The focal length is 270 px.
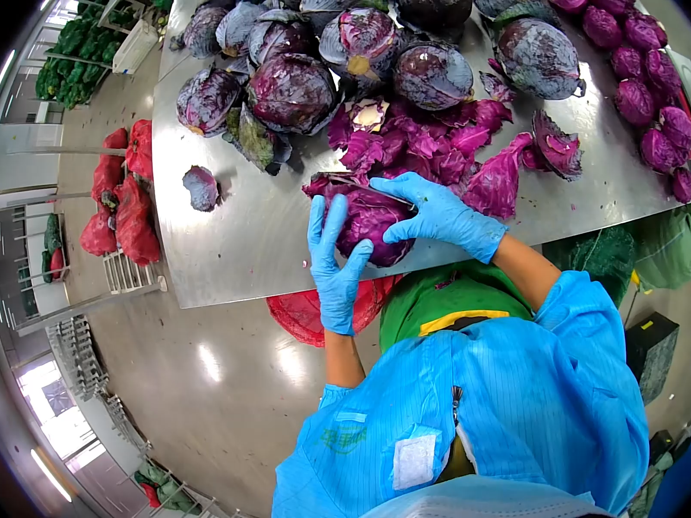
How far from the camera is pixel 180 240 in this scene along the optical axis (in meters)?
0.611

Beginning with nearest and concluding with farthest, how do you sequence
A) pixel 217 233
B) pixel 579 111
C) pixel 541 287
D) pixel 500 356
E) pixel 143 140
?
1. pixel 500 356
2. pixel 541 287
3. pixel 579 111
4. pixel 217 233
5. pixel 143 140

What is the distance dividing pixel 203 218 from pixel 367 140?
42.3cm

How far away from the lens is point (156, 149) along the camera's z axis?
60.0 centimetres

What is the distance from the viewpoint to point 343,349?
372 millimetres

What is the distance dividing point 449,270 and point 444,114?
29.6 cm

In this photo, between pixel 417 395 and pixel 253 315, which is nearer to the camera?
pixel 417 395

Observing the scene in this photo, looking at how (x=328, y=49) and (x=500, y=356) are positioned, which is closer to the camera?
(x=500, y=356)

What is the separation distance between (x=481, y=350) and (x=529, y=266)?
0.147 meters

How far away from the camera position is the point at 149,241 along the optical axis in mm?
1646

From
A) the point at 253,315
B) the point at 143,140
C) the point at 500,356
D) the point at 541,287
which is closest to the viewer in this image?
the point at 500,356

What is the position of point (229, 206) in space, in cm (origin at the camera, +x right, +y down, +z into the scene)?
(-26.1, -11.6, 54.8)

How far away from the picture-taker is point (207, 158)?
54.5 cm

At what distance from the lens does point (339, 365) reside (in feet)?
1.226

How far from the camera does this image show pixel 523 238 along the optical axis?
38.8 centimetres

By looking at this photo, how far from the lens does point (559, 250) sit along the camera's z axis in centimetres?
90.5

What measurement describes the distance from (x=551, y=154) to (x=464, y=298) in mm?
305

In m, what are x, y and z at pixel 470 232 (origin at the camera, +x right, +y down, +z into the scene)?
(0.151, -0.032, 0.295)

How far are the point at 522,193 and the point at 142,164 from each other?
1.623m

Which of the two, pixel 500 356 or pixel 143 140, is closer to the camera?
pixel 500 356

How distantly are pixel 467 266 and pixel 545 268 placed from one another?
0.199 m

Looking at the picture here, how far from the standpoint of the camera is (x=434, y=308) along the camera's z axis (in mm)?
413

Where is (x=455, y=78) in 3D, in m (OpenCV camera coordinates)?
(0.153, -0.255, 0.287)
